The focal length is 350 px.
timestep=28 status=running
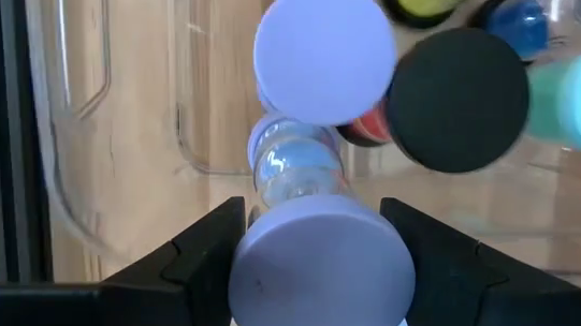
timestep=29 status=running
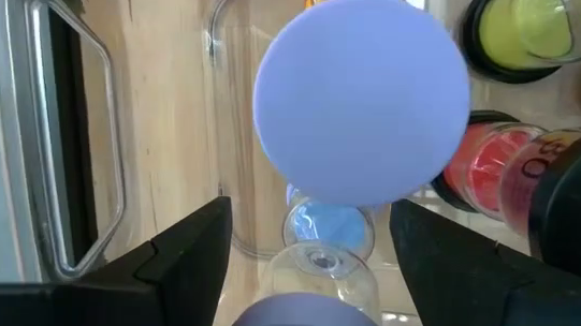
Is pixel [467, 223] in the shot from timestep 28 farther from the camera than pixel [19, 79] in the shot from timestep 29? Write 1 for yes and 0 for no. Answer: 1
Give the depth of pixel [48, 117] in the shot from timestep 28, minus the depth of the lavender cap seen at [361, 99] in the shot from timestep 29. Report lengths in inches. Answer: 5.0
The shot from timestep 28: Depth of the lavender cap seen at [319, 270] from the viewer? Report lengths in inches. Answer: 3.0
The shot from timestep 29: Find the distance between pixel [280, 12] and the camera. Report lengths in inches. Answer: 6.6
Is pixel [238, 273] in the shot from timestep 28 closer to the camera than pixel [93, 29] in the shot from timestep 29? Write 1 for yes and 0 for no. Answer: 1
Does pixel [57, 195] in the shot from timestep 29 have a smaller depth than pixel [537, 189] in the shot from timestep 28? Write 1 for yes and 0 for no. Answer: 1
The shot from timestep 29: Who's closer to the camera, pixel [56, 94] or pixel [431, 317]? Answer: pixel [431, 317]
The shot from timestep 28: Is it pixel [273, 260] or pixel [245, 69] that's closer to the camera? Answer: pixel [273, 260]
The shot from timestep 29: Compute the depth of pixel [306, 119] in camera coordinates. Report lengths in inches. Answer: 2.7
